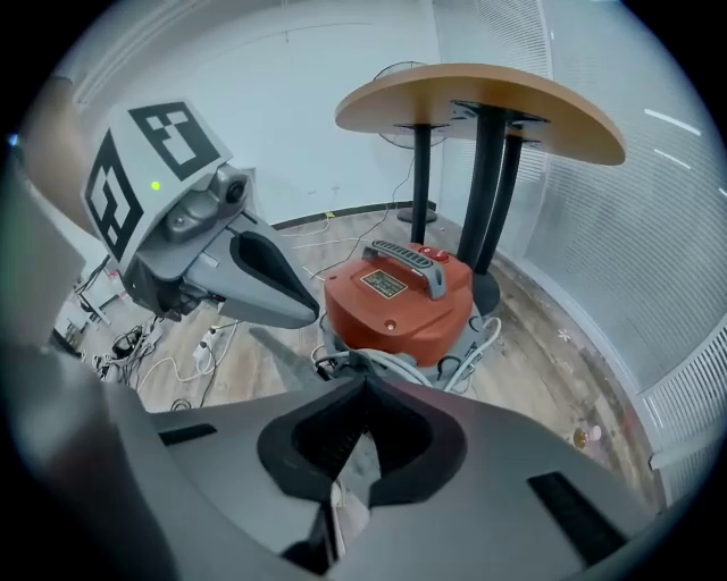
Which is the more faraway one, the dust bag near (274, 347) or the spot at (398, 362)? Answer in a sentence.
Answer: It's the dust bag near (274, 347).
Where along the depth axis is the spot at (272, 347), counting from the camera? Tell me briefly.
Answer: 664 millimetres.
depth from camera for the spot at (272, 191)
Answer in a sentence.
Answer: It's 1535 millimetres away.
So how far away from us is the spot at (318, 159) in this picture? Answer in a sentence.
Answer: It's roughly 1467 millimetres from the lens.
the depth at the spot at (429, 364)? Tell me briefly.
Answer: Around 221 millimetres.
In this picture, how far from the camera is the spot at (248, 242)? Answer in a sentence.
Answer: I'd estimate 124 millimetres.
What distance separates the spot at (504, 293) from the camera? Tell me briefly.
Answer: Approximately 808 millimetres.
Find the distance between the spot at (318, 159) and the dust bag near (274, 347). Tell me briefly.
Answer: Around 1796 millimetres.
